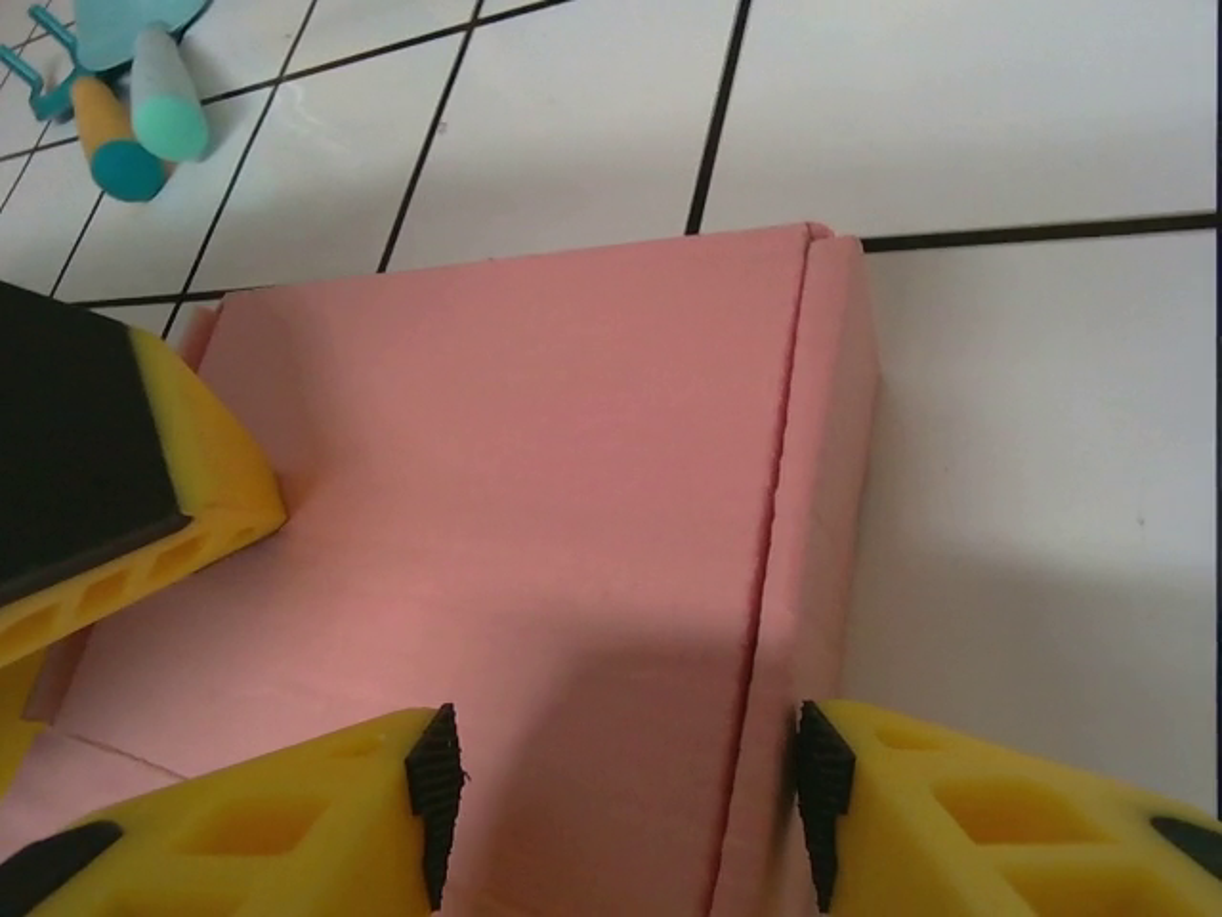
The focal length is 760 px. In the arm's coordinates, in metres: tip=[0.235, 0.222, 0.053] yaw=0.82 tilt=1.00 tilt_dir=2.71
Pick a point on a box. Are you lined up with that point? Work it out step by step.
Box: pixel (516, 478)
Spot straight below the gripper: (642, 748)
Error right in the picture ≈ -0.020 m
Error up in the picture ≈ 0.042 m
Picture right, in the arm's axes = (cos(yaw), sin(yaw)) = (cos(0.82), sin(0.82)) = (0.682, 0.731)
Picture up, in the arm's axes = (-sin(yaw), cos(yaw)) = (-0.731, 0.682)
Move = error right * picture right + error up * picture up = -0.020 * (0.682, 0.731) + 0.042 * (-0.731, 0.682) = (-0.044, 0.014) m
Goal = tip + move = (0.235, 0.222) + (-0.044, 0.014) = (0.191, 0.236) m
Length of the move = sqrt((-0.044)^2 + 0.014^2) = 0.046 m
Lined up (within 0.02 m)? 0.046 >= 0.02, so no
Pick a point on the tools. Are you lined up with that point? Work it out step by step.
Tools: pixel (134, 96)
Spot straight below the gripper: (642, 748)
Error right in the picture ≈ -0.211 m
Error up in the picture ≈ 0.254 m
Picture right, in the arm's axes = (cos(yaw), sin(yaw)) = (cos(0.82), sin(0.82)) = (0.682, 0.731)
Picture up, in the arm's axes = (-sin(yaw), cos(yaw)) = (-0.731, 0.682)
Move = error right * picture right + error up * picture up = -0.211 * (0.682, 0.731) + 0.254 * (-0.731, 0.682) = (-0.330, 0.019) m
Goal = tip + move = (0.235, 0.222) + (-0.330, 0.019) = (-0.095, 0.241) m
Length of the move = sqrt((-0.330)^2 + 0.019^2) = 0.331 m
Lined up (within 0.02 m)? 0.331 >= 0.02, so no
